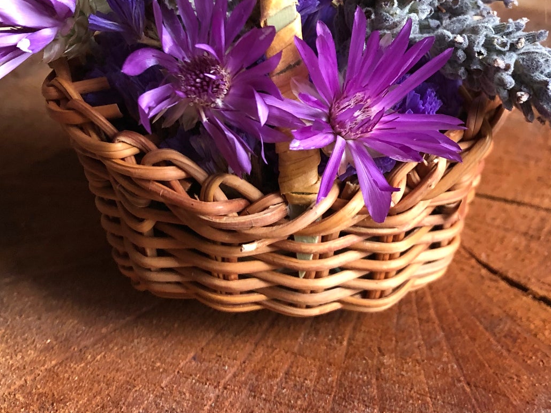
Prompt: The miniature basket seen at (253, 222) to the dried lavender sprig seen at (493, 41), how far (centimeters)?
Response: 5.0

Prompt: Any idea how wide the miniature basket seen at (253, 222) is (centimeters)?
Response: 7.3

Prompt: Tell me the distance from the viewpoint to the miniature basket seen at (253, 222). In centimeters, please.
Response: 15.4

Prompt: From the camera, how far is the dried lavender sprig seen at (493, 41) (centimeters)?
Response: 15.7

